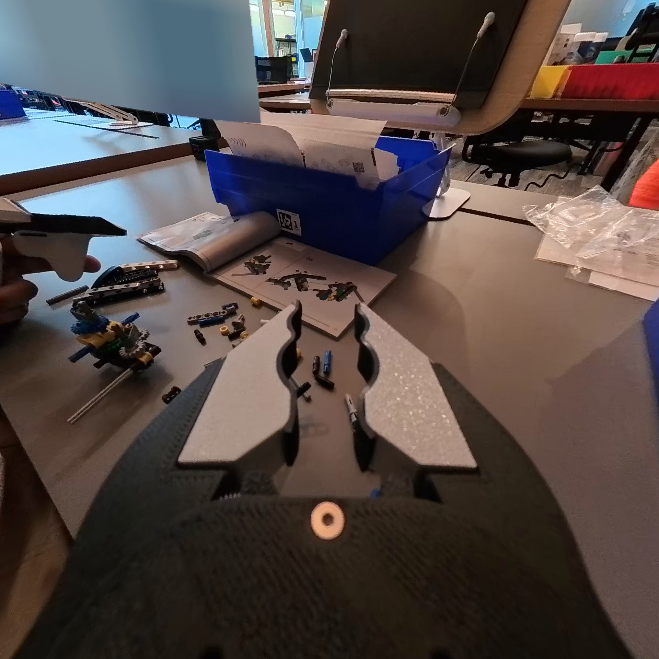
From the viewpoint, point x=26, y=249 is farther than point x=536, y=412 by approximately 5.7 cm.
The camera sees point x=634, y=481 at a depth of 16.2 cm.
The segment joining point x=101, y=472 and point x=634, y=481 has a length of 32.0 cm.
